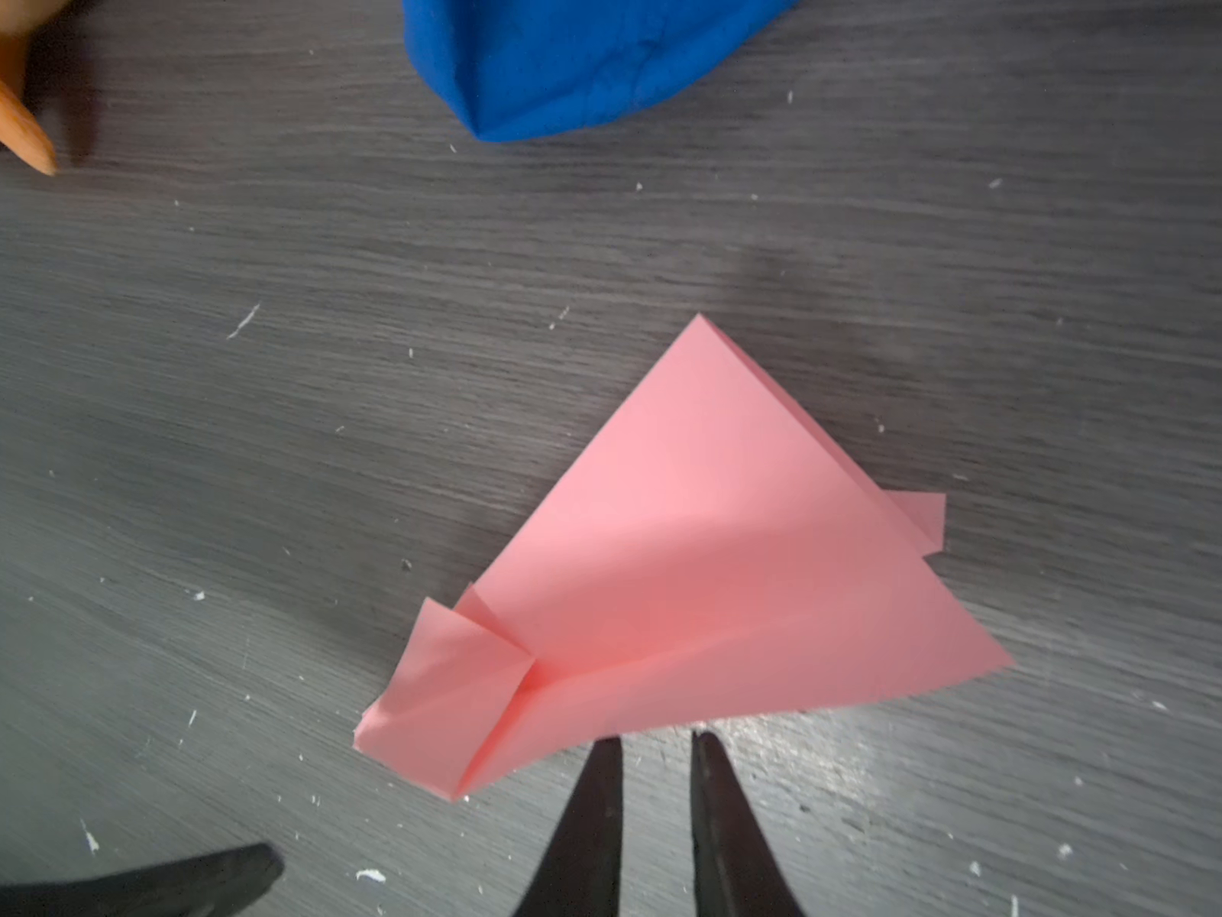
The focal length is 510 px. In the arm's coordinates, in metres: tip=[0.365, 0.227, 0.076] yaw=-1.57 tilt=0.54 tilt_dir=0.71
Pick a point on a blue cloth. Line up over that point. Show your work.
Blue cloth: pixel (535, 68)
Spot straight below the gripper: (727, 635)
Offset right in the image ≈ -0.042 m
Offset up in the image ≈ 0.138 m
Image right, in the arm's axes = (cos(yaw), sin(yaw)) = (cos(-1.57), sin(-1.57)) = (0.001, -1.000)
Image up, in the arm's axes = (-sin(yaw), cos(yaw)) = (1.000, 0.001)
Move = offset right × image right + offset up × image up = -0.042 × (0.001, -1.000) + 0.138 × (1.000, 0.001) = (0.138, 0.042) m
Goal = tip + move = (0.365, 0.227) + (0.138, 0.042) = (0.503, 0.269) m
Distance to move = √(0.138² + 0.042²) = 0.144 m
Lined up before moving (within 0.02 m)? 0.144 ≥ 0.02, so no
